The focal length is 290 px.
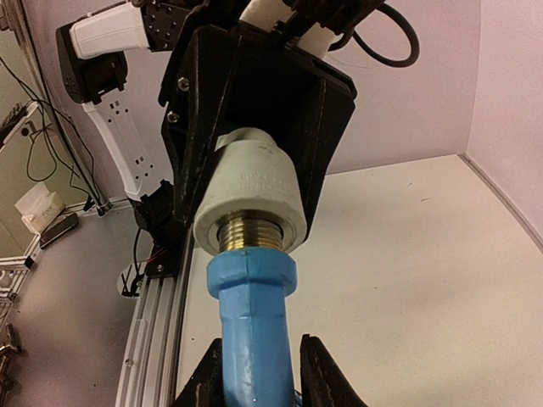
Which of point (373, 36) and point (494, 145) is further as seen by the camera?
point (494, 145)

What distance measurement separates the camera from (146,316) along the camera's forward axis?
1.521 feet

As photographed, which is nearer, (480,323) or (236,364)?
(236,364)

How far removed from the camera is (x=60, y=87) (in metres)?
0.551

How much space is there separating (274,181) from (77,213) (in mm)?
902

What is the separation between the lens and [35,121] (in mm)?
623

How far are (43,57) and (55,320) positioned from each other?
603 mm

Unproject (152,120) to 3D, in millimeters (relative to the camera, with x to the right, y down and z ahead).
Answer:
(-268, -197, 639)

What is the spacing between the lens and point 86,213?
76.7 cm

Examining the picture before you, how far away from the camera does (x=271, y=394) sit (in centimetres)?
6.1

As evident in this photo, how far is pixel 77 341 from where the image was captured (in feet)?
1.431

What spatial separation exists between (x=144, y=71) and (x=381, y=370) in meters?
0.712

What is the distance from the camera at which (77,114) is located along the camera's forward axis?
59.9cm

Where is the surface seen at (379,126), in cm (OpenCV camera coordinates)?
(28.0, -18.9, 66.4)

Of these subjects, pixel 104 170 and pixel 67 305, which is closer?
pixel 67 305

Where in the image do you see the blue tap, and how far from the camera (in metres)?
(253,330), 0.069 metres

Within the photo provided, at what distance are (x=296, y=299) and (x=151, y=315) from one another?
0.837ft

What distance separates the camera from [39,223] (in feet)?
2.413
